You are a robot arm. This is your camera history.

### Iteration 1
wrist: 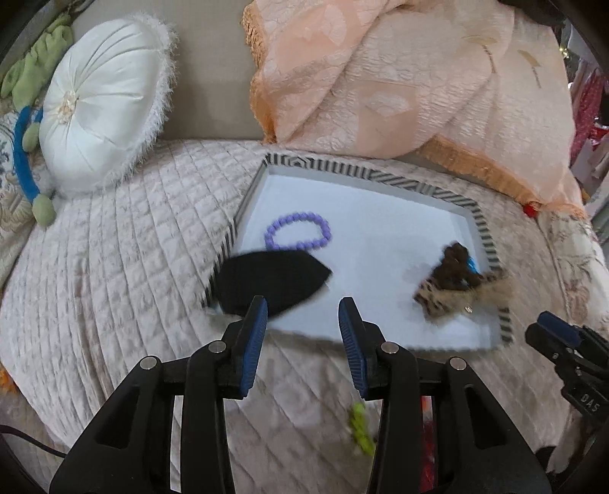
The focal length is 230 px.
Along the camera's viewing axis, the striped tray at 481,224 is 10.6in out.
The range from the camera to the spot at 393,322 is 8.6in.
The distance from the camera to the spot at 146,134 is 11.1in.

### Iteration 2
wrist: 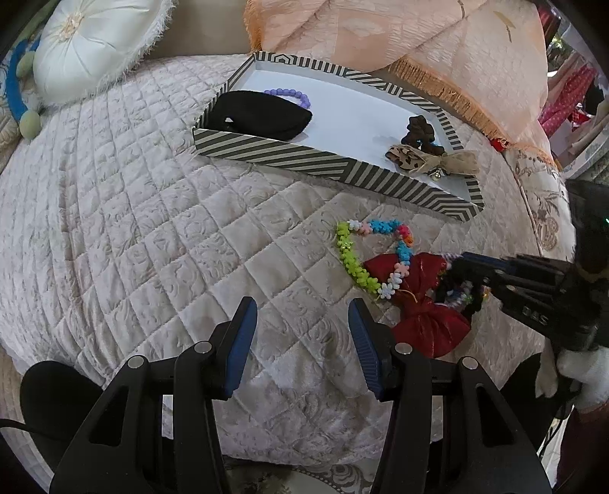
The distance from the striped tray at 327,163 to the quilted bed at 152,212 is 6.4in.

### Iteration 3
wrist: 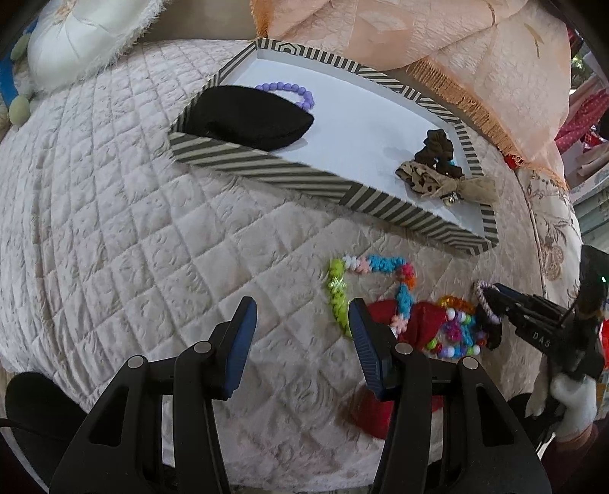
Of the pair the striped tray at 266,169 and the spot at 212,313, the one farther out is the striped tray at 266,169.
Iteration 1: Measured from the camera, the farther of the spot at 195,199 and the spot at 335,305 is the spot at 195,199.
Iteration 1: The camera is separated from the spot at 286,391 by 7.0in.

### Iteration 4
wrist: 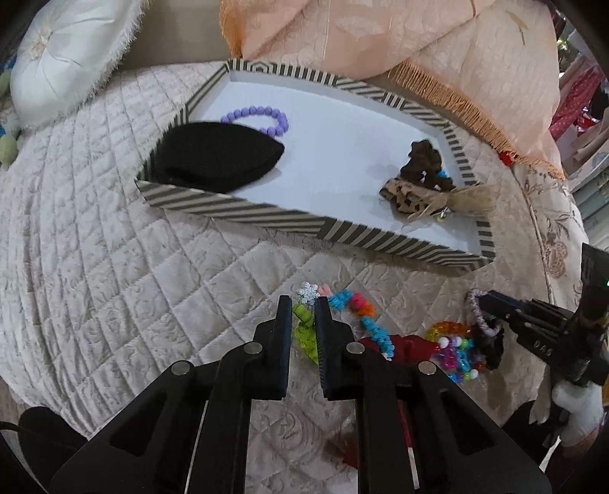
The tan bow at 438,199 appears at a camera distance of 7.6in.
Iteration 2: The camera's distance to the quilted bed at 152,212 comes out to 6.8in.
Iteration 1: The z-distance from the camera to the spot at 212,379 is 2.4in.
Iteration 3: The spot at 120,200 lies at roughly 5.8in from the camera.
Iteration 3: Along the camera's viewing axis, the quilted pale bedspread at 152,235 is 5.8in out.
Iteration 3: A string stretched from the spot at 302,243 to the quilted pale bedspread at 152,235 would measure 4.4in.
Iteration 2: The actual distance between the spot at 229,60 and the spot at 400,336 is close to 19.2in.
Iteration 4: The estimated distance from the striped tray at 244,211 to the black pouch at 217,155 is 1.9in.
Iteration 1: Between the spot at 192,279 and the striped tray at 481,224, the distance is 15.4in.
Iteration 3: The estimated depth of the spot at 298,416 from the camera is 5.0in.
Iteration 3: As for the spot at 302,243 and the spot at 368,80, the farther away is the spot at 368,80.
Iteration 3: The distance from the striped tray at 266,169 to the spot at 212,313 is 4.3in.
